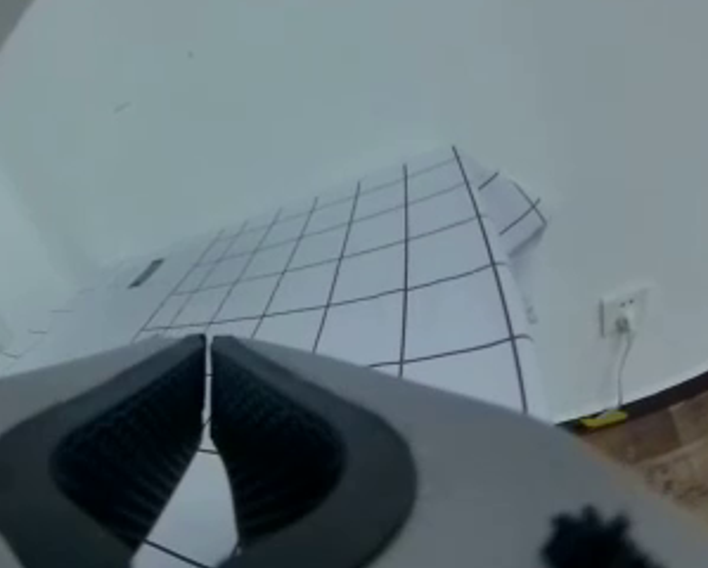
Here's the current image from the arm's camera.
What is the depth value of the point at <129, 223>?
62.4 cm.

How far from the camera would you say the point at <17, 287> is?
68.6 cm.

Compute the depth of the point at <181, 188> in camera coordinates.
55.4 cm.

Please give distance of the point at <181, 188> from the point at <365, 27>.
40.2 cm.

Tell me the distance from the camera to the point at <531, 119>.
44.3 cm.

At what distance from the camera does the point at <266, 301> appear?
36.7 cm.

